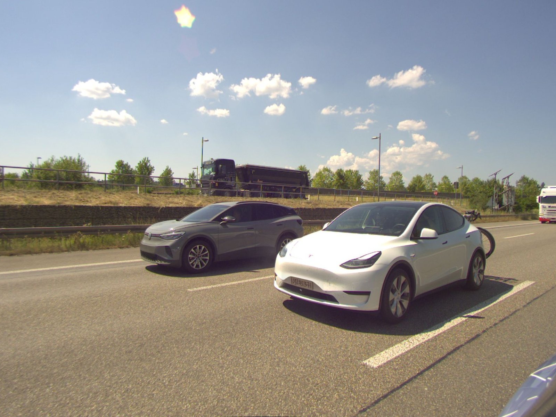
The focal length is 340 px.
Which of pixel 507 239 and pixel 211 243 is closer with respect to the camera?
pixel 211 243

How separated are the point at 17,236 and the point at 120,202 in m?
5.44

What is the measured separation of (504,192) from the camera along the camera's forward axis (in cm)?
4976

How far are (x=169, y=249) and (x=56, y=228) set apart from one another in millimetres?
5759

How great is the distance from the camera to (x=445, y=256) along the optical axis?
5.54 metres

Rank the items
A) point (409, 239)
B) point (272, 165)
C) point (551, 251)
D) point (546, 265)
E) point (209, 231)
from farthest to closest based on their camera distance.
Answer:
point (272, 165) → point (551, 251) → point (546, 265) → point (209, 231) → point (409, 239)

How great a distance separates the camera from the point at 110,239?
12152 mm

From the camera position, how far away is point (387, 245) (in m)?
4.77

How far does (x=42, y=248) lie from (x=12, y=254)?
2.60 feet

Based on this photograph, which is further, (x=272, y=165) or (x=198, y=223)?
(x=272, y=165)

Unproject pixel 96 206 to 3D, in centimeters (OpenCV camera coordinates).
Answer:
(-769, -9, 1434)

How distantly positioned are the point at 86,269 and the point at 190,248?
265cm

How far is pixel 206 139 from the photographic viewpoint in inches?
1375

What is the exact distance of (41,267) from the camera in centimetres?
815

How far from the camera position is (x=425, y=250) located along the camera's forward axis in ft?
16.8

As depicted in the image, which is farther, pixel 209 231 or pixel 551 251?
pixel 551 251

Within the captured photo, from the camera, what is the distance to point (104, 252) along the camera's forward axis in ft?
35.7

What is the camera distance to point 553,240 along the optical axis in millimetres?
16376

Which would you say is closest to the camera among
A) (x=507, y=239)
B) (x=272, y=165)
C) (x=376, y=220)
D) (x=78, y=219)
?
(x=376, y=220)

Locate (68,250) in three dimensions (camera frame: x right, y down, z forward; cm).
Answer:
(-671, 130, 1081)

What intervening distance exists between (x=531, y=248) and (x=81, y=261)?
1498 cm

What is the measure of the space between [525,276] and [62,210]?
1527 cm

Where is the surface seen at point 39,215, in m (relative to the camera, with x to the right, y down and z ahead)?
(-9.26, 0.25, 13.02)
